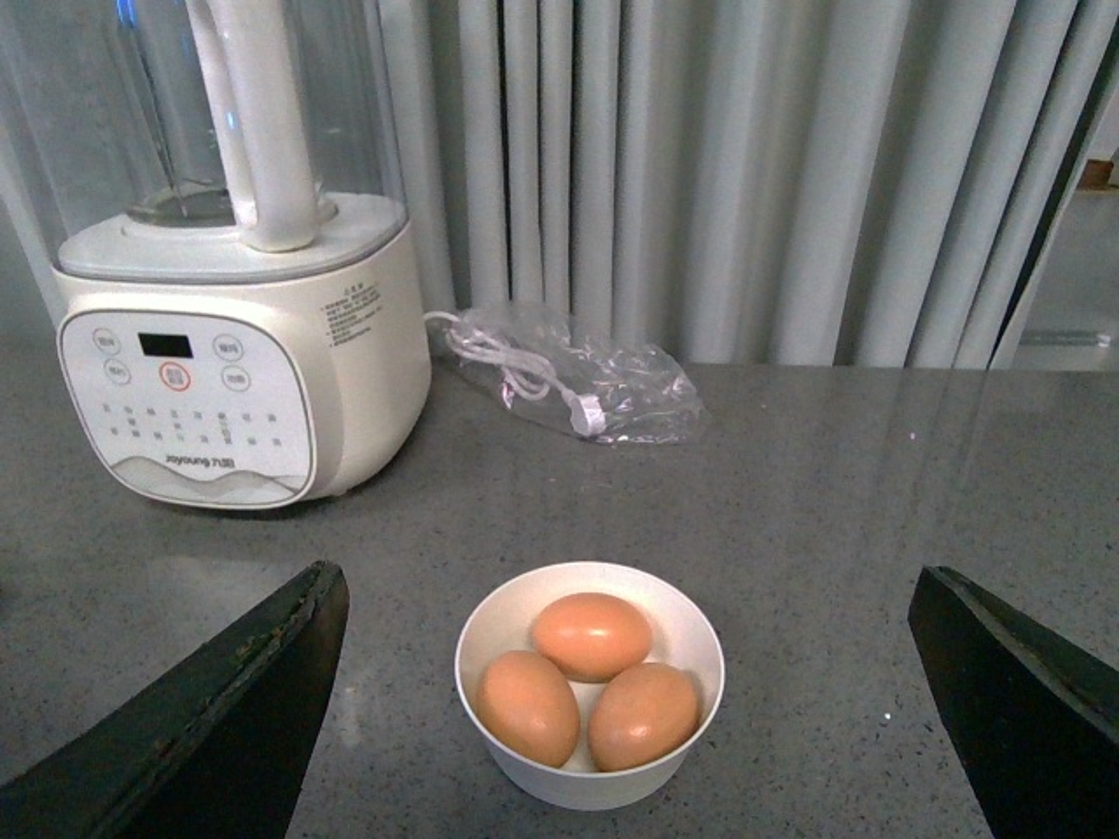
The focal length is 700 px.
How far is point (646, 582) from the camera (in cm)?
35.0
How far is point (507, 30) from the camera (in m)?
0.52
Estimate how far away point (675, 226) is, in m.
0.64
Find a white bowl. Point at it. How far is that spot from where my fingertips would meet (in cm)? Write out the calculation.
Where the fingertips would meet: pixel (615, 585), depth ≈ 10.0 cm
White bowl: pixel (686, 642), depth ≈ 33.0 cm
Forward = object depth - fingertip depth = 33.0 - 10.0 = 23.0 cm
Right of the fingertips ≈ 5.2 cm
Down from the fingertips ≈ 7.9 cm
Distance = √(forward² + right² + down²) = √(23.0² + 5.2² + 7.9²) = 24.9 cm
